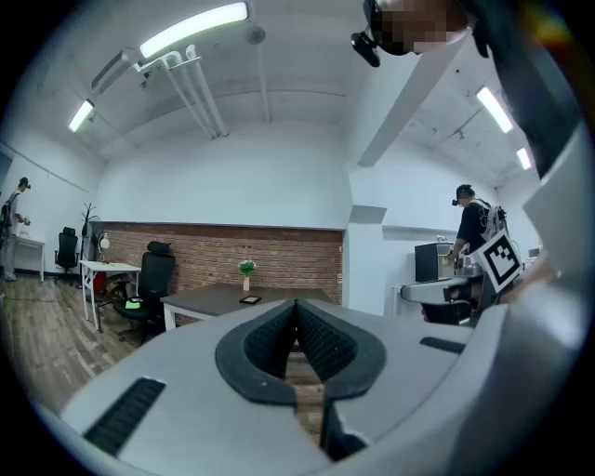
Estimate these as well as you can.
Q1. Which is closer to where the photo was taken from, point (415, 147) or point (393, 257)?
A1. point (393, 257)

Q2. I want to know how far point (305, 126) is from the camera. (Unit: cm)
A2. 176

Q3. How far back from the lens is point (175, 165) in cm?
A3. 159

